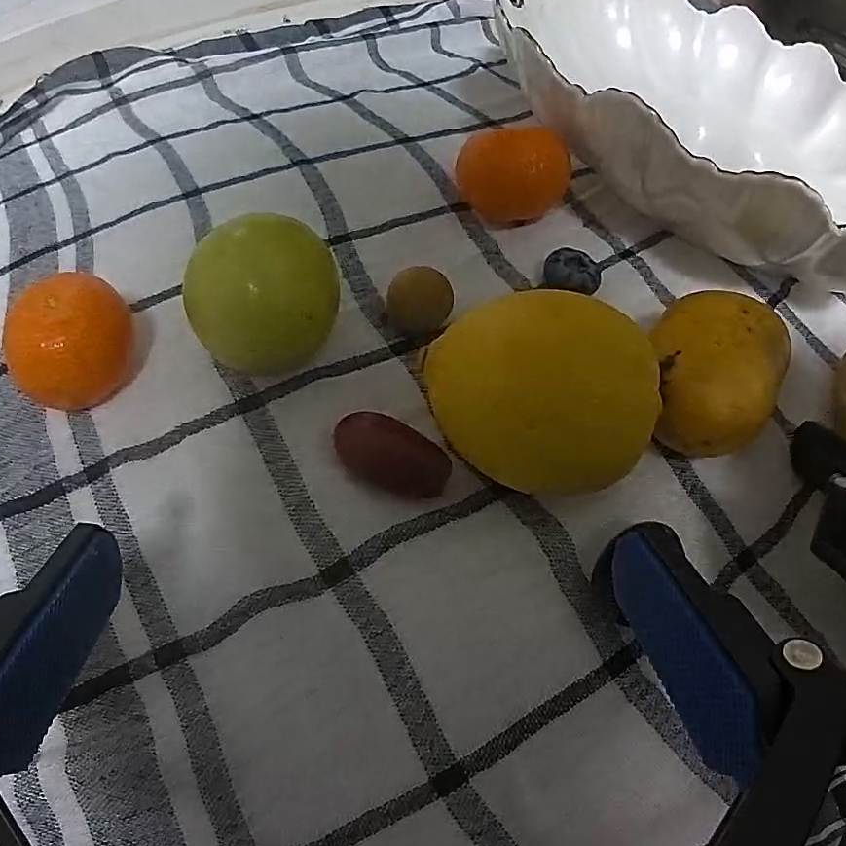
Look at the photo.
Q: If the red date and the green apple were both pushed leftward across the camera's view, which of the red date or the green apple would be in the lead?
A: the green apple
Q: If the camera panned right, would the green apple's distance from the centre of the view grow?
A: yes
